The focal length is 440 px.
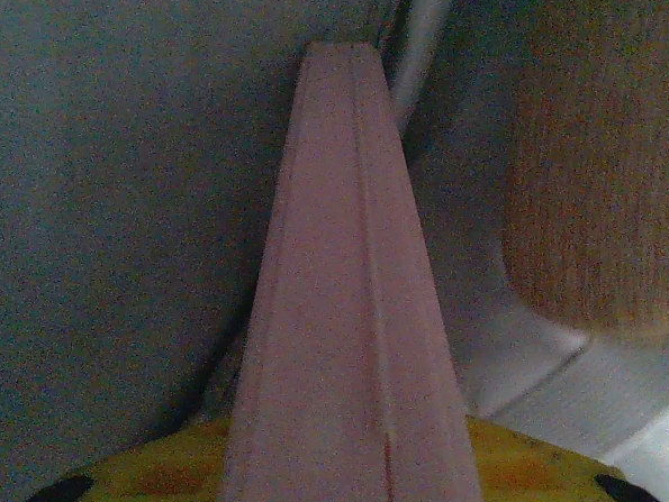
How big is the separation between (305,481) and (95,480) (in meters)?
0.032

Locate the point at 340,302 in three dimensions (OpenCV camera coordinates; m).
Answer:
(0.001, 0.009, 0.076)

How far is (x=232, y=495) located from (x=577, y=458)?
0.170 feet

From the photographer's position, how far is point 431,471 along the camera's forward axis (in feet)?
0.180

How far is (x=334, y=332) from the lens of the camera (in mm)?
71

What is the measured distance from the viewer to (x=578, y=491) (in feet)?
0.191

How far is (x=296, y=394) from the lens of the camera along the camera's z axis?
0.208 feet

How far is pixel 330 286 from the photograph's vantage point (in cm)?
7.9

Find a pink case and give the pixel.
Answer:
(342,268)

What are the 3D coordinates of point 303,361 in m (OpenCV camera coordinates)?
(-0.005, 0.017, 0.067)

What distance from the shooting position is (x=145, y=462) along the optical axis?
69mm

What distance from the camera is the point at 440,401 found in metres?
0.062

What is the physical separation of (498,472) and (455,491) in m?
0.021

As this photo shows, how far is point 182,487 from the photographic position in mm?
71
